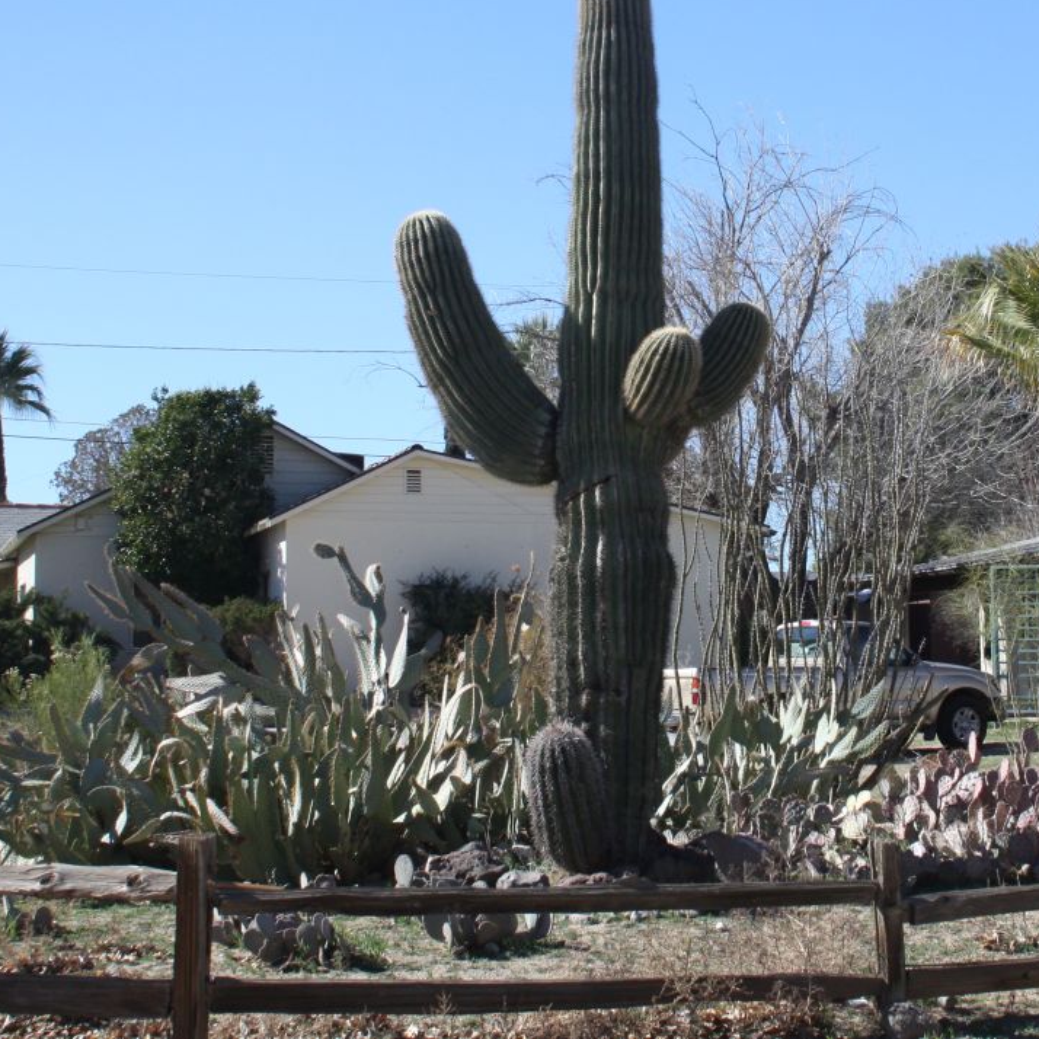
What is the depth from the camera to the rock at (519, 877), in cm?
731.2
